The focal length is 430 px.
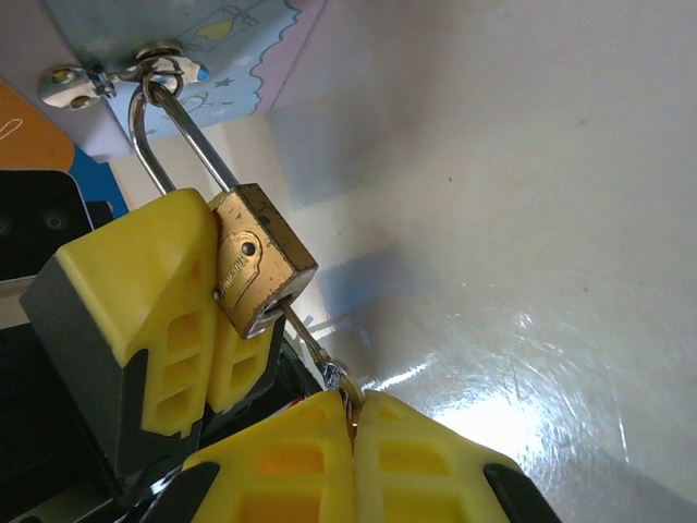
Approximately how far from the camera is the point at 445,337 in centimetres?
11.5

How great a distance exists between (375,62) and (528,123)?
47mm

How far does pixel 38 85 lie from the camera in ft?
0.31

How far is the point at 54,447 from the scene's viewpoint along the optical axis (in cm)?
12.2

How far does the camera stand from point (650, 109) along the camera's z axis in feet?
0.15

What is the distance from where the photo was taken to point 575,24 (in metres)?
0.05

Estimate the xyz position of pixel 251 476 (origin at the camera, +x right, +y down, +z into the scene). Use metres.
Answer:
(-0.014, 0.031, 0.061)

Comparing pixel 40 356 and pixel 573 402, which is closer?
pixel 573 402

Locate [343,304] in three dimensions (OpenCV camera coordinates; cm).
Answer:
(-0.1, 2.0, 20.2)

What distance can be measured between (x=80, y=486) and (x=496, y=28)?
15.5cm

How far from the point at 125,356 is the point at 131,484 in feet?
0.15

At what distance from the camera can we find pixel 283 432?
73mm

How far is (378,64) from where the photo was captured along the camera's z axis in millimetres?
96

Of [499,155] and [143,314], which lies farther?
[143,314]

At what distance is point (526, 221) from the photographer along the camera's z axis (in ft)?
0.23

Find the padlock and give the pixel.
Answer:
[257,262]

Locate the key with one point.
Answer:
(308, 341)

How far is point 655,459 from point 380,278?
0.09 meters
